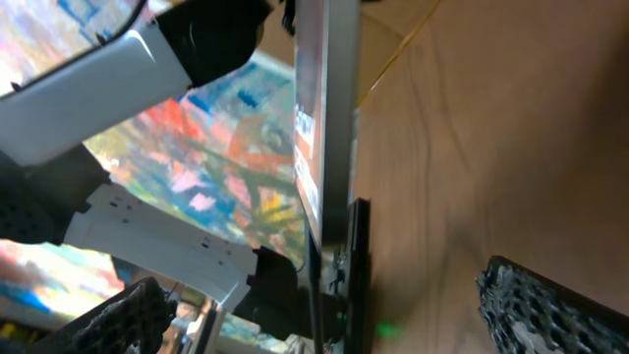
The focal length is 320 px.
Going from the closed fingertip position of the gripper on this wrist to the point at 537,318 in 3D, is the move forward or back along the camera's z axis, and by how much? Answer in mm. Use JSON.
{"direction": "back", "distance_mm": 23}

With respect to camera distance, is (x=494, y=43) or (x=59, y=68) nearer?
(x=59, y=68)

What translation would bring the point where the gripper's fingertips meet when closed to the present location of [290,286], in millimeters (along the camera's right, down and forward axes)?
(-26, 104, 302)

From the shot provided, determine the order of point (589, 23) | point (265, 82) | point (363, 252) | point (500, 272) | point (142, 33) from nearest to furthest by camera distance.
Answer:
1. point (500, 272)
2. point (142, 33)
3. point (589, 23)
4. point (363, 252)
5. point (265, 82)

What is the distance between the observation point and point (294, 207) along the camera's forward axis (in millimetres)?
1281

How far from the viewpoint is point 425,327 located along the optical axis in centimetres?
32.4

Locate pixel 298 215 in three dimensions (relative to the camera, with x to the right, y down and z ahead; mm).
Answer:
(-54, 167, 1320)

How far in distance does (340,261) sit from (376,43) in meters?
0.49

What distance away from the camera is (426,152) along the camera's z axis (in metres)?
0.46

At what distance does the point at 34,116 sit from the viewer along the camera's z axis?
0.826ft

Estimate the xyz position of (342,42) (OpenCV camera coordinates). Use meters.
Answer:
(0.007, -0.030, 0.073)

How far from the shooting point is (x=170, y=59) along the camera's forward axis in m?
0.23

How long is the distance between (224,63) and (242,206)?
1146mm

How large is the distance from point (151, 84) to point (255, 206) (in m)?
1.11

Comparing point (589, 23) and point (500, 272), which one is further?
point (589, 23)

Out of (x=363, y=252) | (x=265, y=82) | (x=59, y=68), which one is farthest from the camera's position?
(x=265, y=82)

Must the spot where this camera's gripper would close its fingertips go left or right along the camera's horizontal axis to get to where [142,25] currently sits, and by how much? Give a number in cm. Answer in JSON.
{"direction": "left", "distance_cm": 11.8}

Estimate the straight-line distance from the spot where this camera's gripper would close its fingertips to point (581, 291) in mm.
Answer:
219

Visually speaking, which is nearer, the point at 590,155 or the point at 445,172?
the point at 590,155

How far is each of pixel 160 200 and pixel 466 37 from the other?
4.401 feet

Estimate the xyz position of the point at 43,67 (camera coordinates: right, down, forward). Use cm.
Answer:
(-80.5, -32.5, 95.0)

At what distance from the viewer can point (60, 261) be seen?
2.58 m

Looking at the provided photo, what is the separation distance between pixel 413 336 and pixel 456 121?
0.27 m

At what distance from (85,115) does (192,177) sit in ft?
3.38

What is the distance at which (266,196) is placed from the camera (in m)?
1.26

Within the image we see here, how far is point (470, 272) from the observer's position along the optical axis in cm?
29.9

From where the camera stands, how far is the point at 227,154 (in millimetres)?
1112
